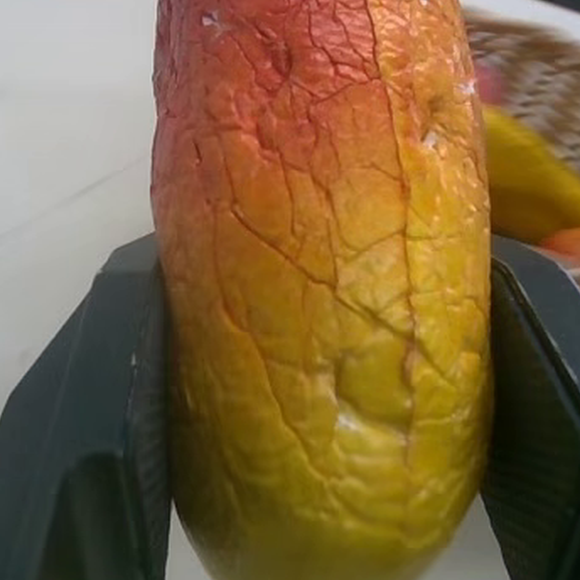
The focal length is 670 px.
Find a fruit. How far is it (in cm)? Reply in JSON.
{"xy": [324, 198], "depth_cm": 6.4}
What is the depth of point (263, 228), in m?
0.065
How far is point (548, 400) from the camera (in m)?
0.061
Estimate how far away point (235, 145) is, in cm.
6.9
